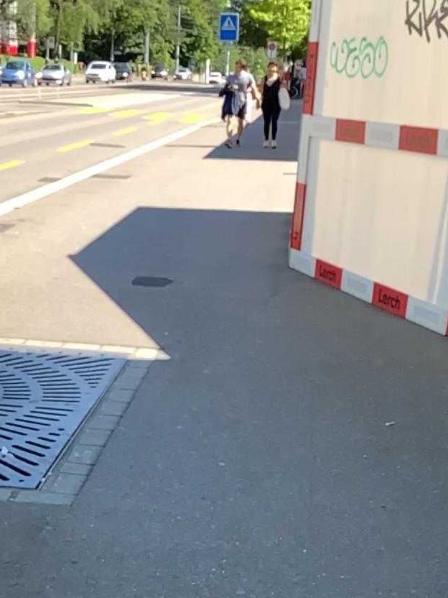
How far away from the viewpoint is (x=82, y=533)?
3.57 m

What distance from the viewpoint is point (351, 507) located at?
153 inches

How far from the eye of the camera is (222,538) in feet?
11.7

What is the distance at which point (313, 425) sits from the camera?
4751 mm

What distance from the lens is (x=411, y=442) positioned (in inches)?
181
